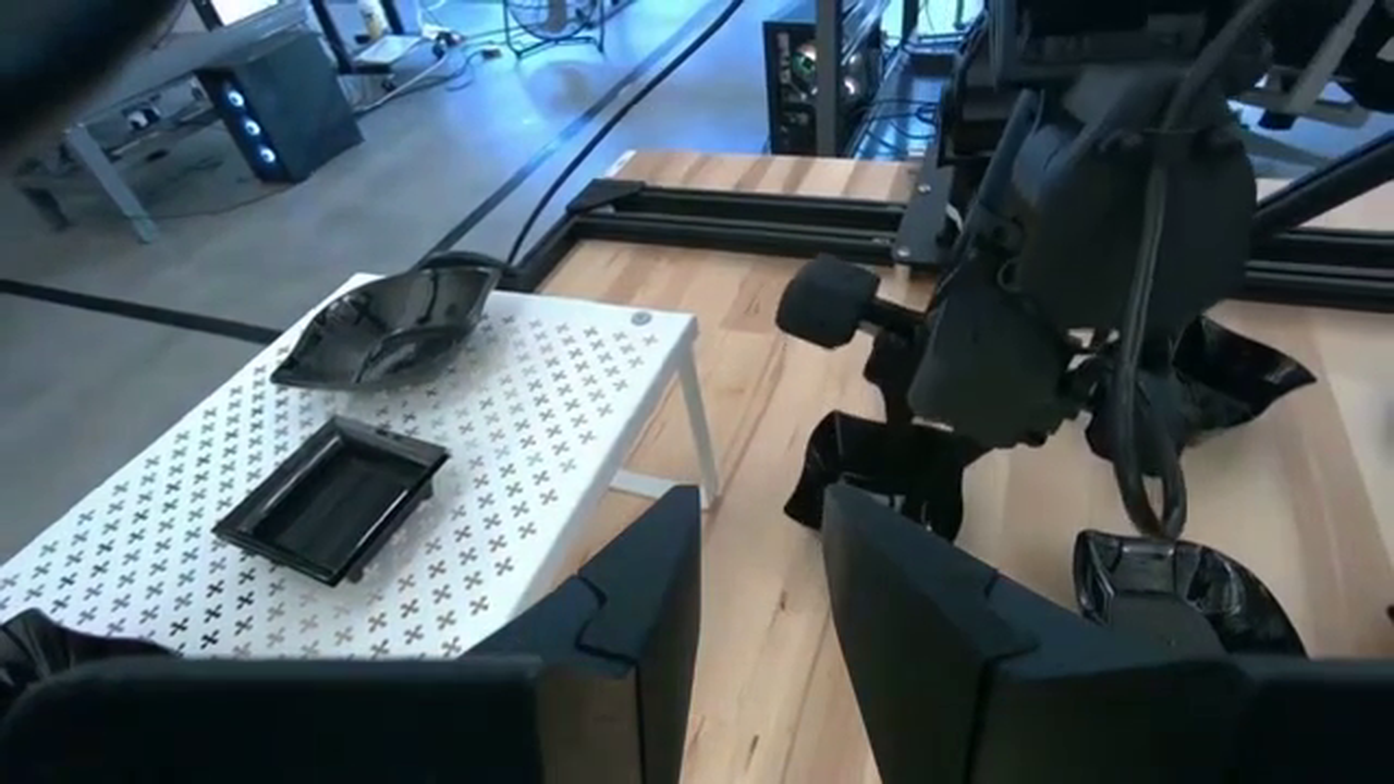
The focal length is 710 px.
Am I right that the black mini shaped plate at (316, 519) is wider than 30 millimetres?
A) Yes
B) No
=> A
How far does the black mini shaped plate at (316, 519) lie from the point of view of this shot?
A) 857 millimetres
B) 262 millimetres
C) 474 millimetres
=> B
